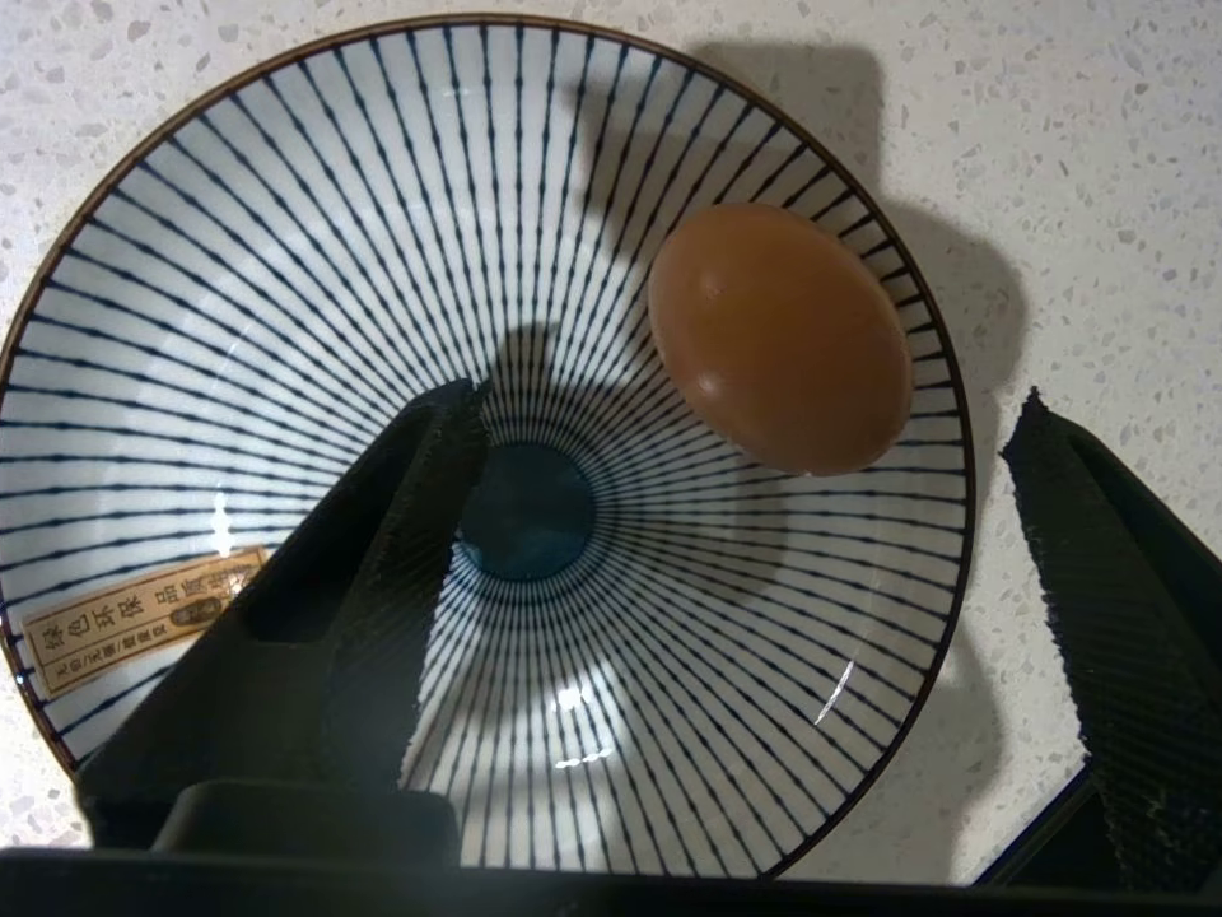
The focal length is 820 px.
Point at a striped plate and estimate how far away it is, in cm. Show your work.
Position in the image: (233, 319)
Endpoints: (12, 328), (972, 546)
Span in the image = sqrt((972 - 12)^2 + (546 - 328)^2) = 984 px
Real span ≈ 18.2 cm
Distance = focal length * real span / span in the image = 820 * 18.2 / 984 = 15.2 cm
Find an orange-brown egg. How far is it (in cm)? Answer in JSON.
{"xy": [780, 338], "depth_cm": 14.9}
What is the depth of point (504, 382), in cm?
17.2
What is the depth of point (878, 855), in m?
0.214
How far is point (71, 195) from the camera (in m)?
0.161
